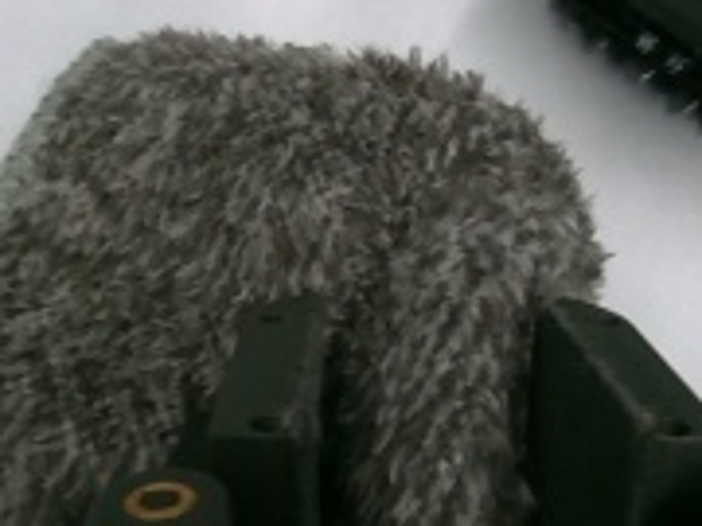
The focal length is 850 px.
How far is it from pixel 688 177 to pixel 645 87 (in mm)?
22

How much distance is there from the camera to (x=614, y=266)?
0.17 meters

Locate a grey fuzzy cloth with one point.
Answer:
(173, 290)

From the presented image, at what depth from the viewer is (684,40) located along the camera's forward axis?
0.535 ft

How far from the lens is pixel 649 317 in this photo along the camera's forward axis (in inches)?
6.48

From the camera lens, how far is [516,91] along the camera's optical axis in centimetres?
18.2

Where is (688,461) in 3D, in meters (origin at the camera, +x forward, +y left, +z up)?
(0.068, -0.028, -0.016)

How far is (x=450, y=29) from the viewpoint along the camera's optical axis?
186 millimetres

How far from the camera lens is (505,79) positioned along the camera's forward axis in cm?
18.3

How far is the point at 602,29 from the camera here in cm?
18.6

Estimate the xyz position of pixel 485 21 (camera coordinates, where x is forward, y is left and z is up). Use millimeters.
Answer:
(188, -29, 53)

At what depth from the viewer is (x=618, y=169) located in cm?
17.7
